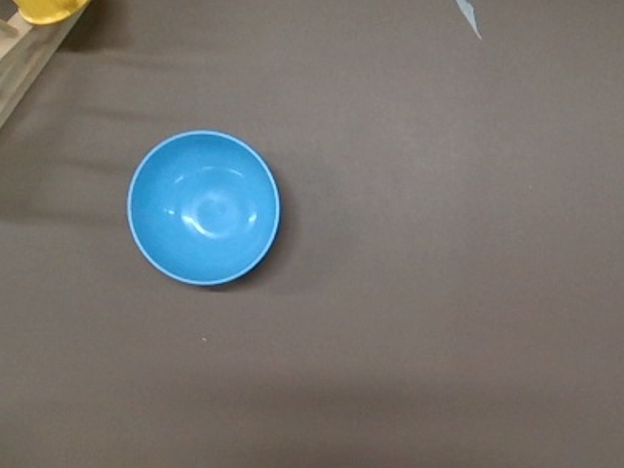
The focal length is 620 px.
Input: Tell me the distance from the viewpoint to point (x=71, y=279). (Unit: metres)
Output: 0.624 meters
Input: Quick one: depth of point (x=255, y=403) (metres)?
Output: 0.603 meters
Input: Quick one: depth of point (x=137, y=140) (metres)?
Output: 0.620 meters
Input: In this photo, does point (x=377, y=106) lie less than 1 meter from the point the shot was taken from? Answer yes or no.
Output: yes
